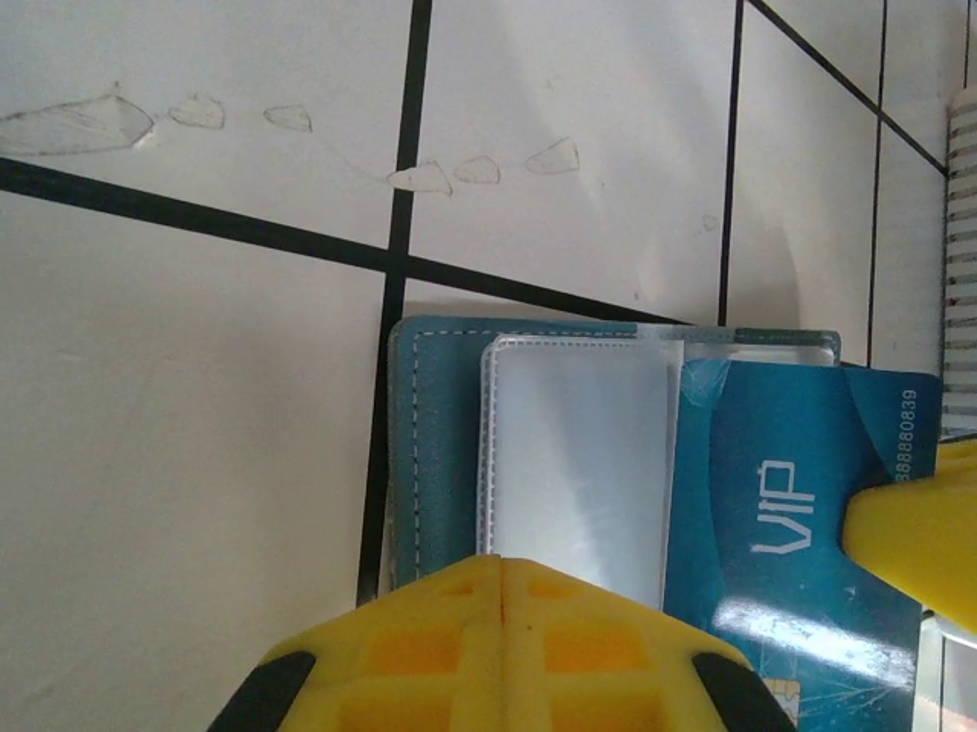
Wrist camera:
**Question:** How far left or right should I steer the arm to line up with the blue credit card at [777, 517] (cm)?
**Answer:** 6.2 centimeters right

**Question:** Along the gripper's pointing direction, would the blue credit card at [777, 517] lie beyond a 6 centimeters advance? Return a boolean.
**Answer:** false

